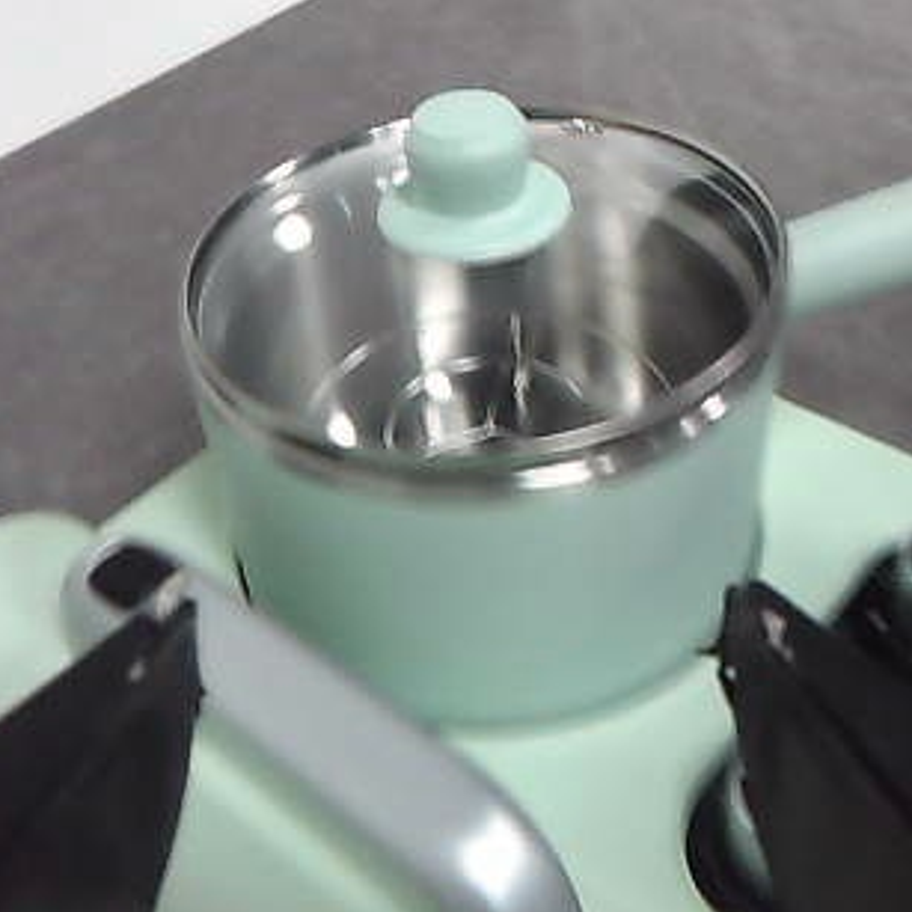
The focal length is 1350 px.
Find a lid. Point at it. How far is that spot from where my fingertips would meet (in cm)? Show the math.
Where the fingertips would meet: at (472, 631), depth ~ 12.3 cm
Lid: at (482, 292), depth ~ 35.1 cm
Forward = object depth - fingertip depth = 35.1 - 12.3 = 22.8 cm
Right of the fingertips ~ 0.4 cm
Down from the fingertips ~ -3.4 cm
Total distance = sqrt(forward**2 + right**2 + down**2) = sqrt(22.8**2 + 0.4**2 + (-3.4)**2) = 23.1 cm
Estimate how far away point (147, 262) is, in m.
0.622
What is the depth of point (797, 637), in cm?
10.6
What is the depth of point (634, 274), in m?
0.386
